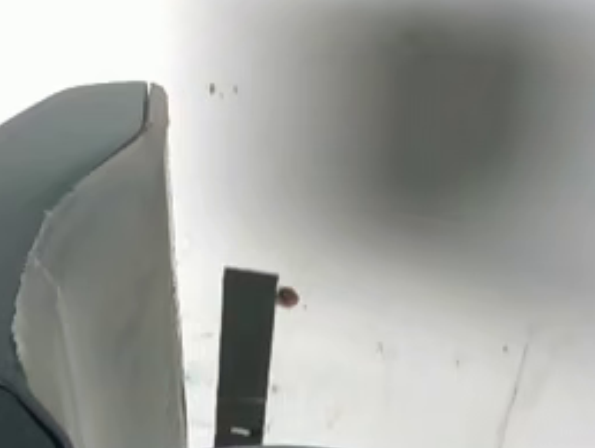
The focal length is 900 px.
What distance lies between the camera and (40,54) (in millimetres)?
294

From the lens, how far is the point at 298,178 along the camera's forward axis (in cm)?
31.3

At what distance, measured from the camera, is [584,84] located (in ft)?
0.95

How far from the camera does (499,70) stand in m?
0.29

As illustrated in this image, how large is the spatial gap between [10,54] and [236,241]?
0.342 feet

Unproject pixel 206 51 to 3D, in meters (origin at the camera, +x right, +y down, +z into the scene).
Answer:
(-0.030, -0.056, 0.290)

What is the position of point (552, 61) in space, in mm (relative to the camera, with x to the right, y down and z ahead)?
(76, -50, 285)

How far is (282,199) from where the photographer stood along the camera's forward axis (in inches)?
12.54

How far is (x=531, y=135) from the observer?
0.30m

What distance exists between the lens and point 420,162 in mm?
307

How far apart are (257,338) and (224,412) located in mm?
42

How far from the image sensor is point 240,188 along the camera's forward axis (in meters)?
0.32

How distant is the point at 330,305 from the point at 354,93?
86mm

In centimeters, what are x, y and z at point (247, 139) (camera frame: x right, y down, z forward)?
(-1.7, -2.9, 30.7)

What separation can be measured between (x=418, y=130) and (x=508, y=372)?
0.11 meters

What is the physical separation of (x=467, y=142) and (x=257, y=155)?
69 millimetres

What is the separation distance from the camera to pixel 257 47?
28.8 cm
